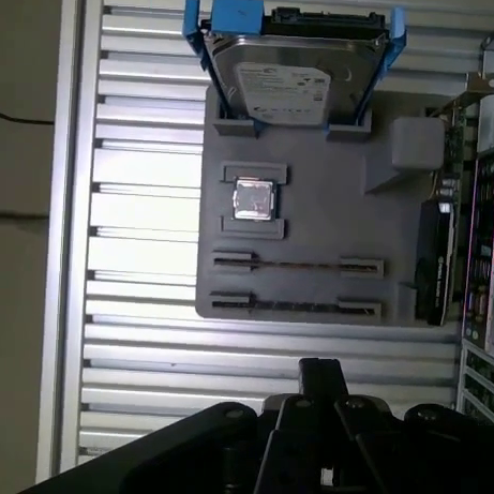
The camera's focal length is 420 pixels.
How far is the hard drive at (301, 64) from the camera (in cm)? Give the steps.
Actual size ≈ 11.1 cm
Edges: (199, 57), (387, 70)
Size in pixels = √((387 - 199)² + (70 - 57)²) = 188 px
Depth = focal length · actual size / size in pixels = 420 · 11.1 / 188 = 24.8 cm
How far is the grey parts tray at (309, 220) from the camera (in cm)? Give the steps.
Actual size ≈ 16.7 cm
Edges: (315, 322), (323, 130)
Size in pixels = √((323 - 315)² + (322 - 130)²) = 192 px
Depth = focal length · actual size / size in pixels = 420 · 16.7 / 192 = 36.5 cm
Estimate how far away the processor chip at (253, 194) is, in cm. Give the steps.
Actual size ≈ 3.4 cm
Edges: (253, 179), (253, 220)
Size in pixels = 220 - 179 = 41 px
Depth = focal length · actual size / size in pixels = 420 · 3.4 / 41 = 34.8 cm
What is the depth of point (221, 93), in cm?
30.6
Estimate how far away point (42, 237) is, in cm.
115.4
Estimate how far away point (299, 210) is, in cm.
36.9
